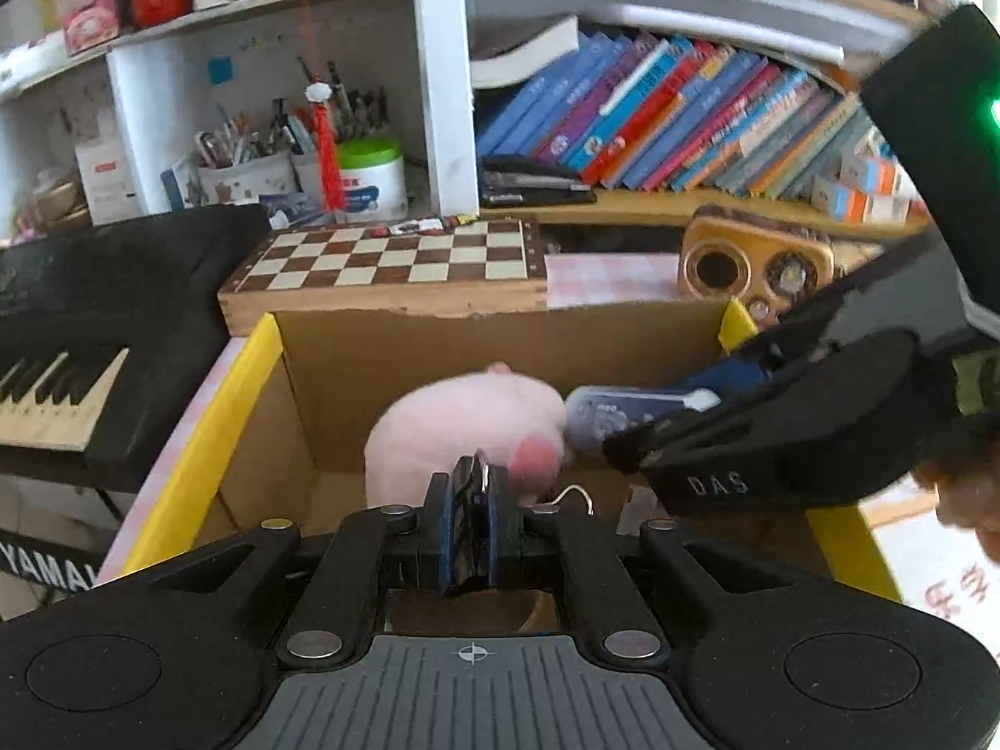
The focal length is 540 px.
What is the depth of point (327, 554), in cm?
8.0
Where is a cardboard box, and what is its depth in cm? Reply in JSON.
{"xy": [277, 441], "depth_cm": 25.8}
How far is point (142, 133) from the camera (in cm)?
56.4
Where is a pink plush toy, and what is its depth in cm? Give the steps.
Location: (496, 411)
Edge pixels: (367, 442), (565, 425)
Size in pixels = sqrt((565 - 367)**2 + (442 - 425)**2) = 199 px
True size ~ 7.8 cm
Depth = focal length * true size / size in pixels = 540 * 7.8 / 199 = 21.2 cm
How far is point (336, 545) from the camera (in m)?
0.083
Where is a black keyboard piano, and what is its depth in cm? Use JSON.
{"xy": [56, 359], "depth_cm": 41.7}
